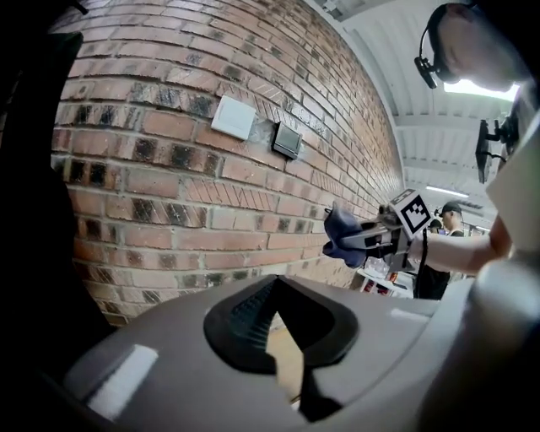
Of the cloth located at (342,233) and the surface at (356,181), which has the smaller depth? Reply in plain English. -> When the cloth located at (342,233) and the surface at (356,181) are compared by distance to the camera, the closer is the cloth located at (342,233).
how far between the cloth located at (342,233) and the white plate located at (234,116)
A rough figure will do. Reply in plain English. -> The actual distance between the cloth located at (342,233) and the white plate located at (234,116) is close to 0.33 m.
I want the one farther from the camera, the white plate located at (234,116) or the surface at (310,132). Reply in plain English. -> Out of the white plate located at (234,116) and the surface at (310,132), the one further from the camera is the surface at (310,132).
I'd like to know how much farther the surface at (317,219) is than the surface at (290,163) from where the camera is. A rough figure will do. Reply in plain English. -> Taking the surface at (290,163) as the reference, the surface at (317,219) is farther away by 0.14 m.
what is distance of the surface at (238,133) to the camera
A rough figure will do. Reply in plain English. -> From the viewpoint of this photo, the surface at (238,133) is 0.25 m away.
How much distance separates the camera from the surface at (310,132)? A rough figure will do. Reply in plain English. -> The surface at (310,132) has a depth from the camera of 0.36 m.
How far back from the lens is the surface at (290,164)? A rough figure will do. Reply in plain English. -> The surface at (290,164) has a depth from the camera of 0.35 m.
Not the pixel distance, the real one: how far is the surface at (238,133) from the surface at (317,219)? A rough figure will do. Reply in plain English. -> The actual distance between the surface at (238,133) and the surface at (317,219) is close to 0.40 m.
